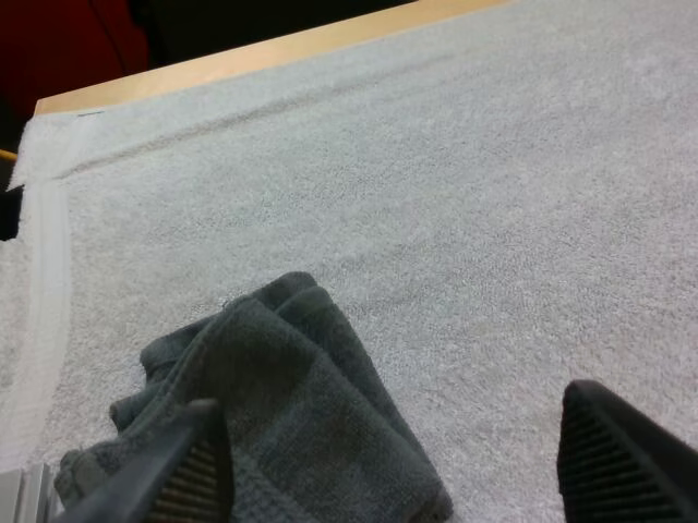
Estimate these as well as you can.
Relative to the camera, the point at [514, 208] sits at a depth of 40.9 cm.
The camera depth at the point at [117, 332] is 38.3 cm.
The point at [167, 344] lies at roughly 35.2 cm from the camera.
distance from the point at [189, 343] to the point at [328, 51] is roughly 31.8 cm
The point at [189, 343] lies at roughly 34.4 cm from the camera.
